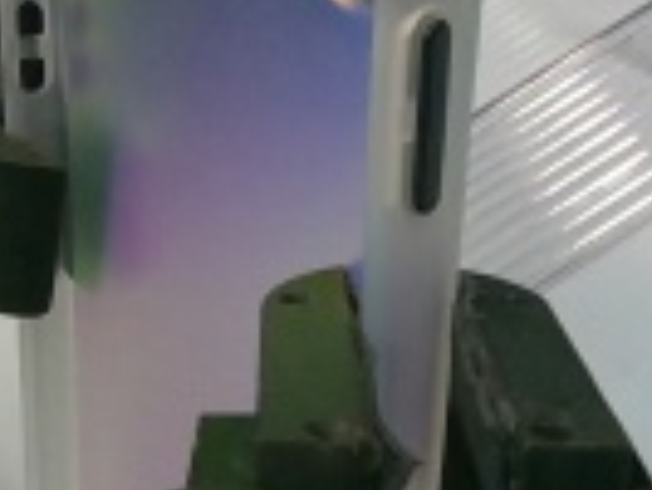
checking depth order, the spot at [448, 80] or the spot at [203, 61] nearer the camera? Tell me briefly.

The spot at [448, 80] is the nearer one.

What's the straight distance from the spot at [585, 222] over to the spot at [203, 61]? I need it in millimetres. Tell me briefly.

247 mm

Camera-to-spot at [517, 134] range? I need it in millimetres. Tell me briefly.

About 411 mm from the camera.

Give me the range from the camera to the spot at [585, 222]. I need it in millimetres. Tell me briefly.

The spot at [585, 222] sits about 361 mm away.

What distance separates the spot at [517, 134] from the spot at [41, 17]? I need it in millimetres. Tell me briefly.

I'd say 272 mm.

